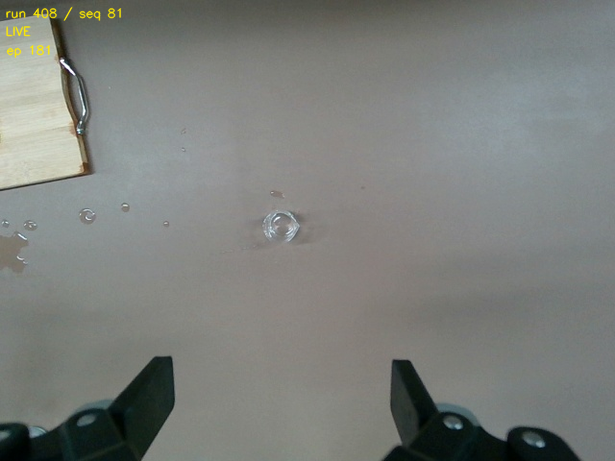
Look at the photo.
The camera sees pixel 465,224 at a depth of 59.4 cm.
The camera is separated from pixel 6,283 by 61.5 cm.
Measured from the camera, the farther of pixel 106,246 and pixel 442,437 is pixel 106,246.
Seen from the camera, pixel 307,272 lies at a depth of 60.6 cm.
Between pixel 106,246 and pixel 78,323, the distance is 14.3 cm.
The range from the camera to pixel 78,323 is 62.1 cm.
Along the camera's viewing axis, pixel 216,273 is 60.8 cm out.
